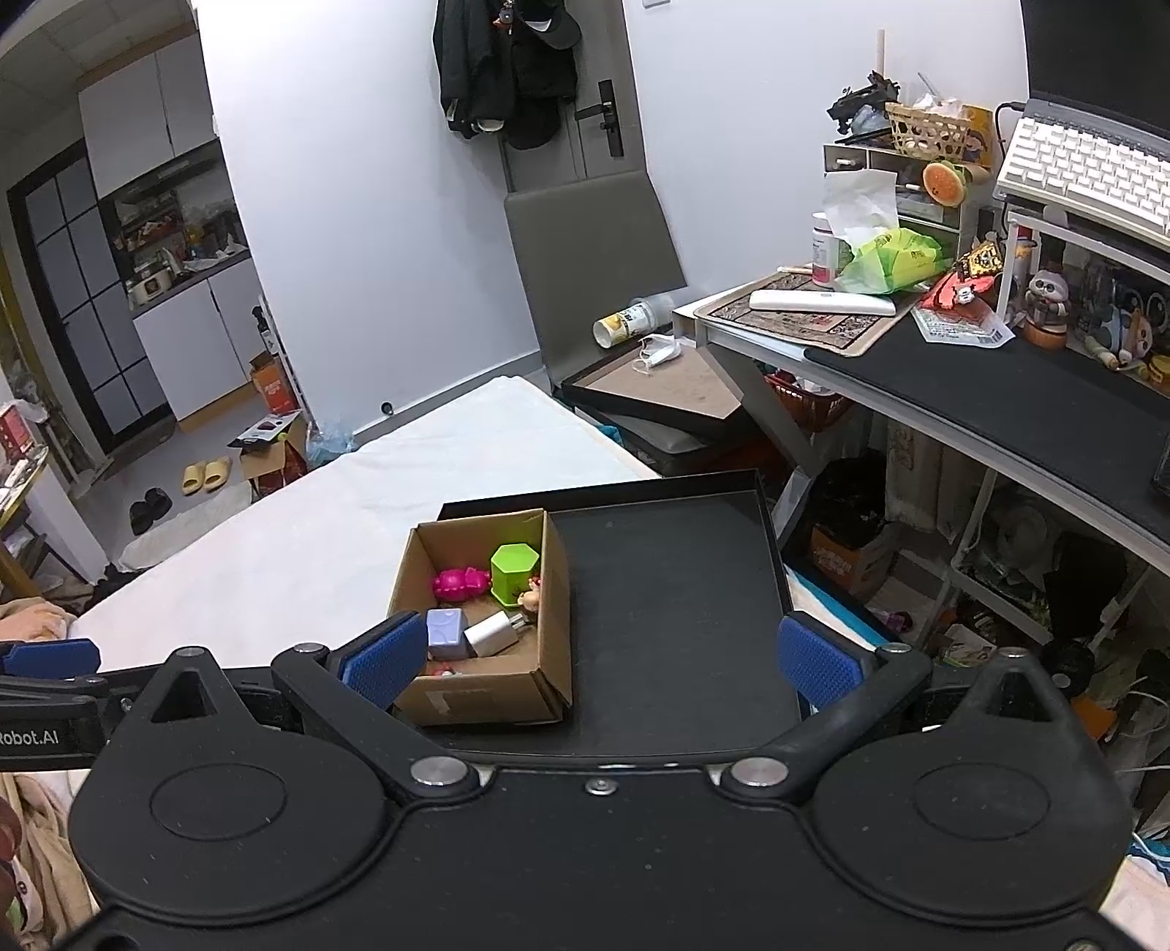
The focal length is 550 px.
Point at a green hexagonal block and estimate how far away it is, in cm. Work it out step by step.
Position in the image: (513, 562)
Endpoints: (498, 600), (522, 544)
Span in the image = √((522 − 498)² + (600 − 544)²) = 61 px
True span ≈ 6.7 cm
Depth = focal length × true span / span in the image = 550 × 6.7 / 61 = 60.4 cm
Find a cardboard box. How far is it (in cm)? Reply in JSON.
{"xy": [521, 685], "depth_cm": 42.1}
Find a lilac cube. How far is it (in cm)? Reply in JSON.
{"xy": [444, 622], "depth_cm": 52.6}
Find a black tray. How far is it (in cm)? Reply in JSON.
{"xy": [676, 576], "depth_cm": 59.5}
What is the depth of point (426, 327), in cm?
183.0
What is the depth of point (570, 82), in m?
1.169
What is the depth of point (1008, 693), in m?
0.072
